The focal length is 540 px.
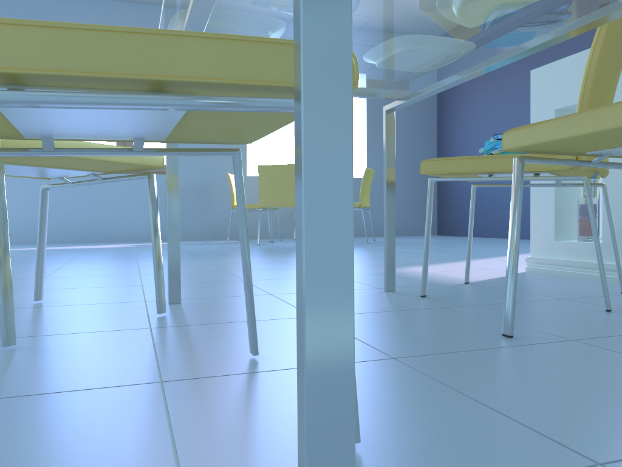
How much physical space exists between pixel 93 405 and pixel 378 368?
0.39m

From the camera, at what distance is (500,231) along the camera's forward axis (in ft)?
18.7

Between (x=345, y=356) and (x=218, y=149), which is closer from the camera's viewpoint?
(x=345, y=356)

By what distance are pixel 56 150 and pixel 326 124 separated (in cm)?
55

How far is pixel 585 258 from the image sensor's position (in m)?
1.90

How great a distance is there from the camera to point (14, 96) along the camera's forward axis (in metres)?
0.41

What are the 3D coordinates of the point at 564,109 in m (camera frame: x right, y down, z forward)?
(0.95, -0.46, 2.02)

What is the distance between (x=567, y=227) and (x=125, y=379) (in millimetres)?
1808

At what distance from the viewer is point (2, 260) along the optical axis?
928 mm

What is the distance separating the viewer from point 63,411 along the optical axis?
2.04 feet

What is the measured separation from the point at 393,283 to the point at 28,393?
111cm

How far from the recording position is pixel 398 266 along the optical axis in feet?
8.16

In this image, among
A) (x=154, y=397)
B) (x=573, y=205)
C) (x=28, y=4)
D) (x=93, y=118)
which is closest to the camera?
(x=93, y=118)

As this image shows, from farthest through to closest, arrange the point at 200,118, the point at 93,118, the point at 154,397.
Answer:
the point at 154,397, the point at 200,118, the point at 93,118

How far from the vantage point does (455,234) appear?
6490 millimetres

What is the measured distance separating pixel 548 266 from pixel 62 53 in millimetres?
1979

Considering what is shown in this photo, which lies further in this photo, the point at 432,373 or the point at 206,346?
the point at 206,346

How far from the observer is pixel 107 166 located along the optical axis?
118 cm

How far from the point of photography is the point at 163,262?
280 centimetres

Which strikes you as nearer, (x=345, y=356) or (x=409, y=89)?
(x=345, y=356)

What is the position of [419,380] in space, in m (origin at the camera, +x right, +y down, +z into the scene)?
(0.15, 0.20, 0.72)

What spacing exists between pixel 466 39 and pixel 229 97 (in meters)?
0.78

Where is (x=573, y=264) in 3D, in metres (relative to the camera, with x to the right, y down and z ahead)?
(0.94, 0.11, 1.93)
